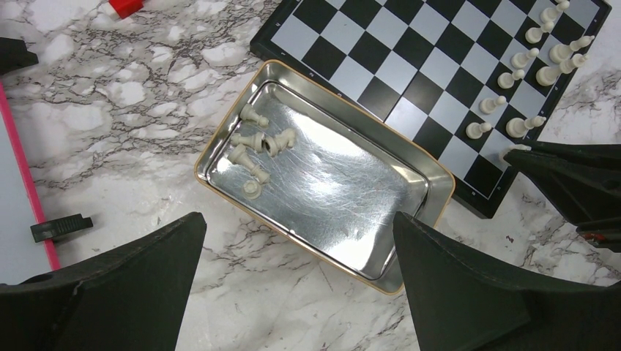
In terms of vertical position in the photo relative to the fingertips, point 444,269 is further down.
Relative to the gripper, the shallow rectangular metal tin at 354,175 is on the right.
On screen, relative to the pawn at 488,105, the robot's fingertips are lower.
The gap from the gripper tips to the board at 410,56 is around 23.1 cm.
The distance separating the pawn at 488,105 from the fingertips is 25.3 cm.
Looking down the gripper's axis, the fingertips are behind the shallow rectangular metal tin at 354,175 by 11.6 cm.
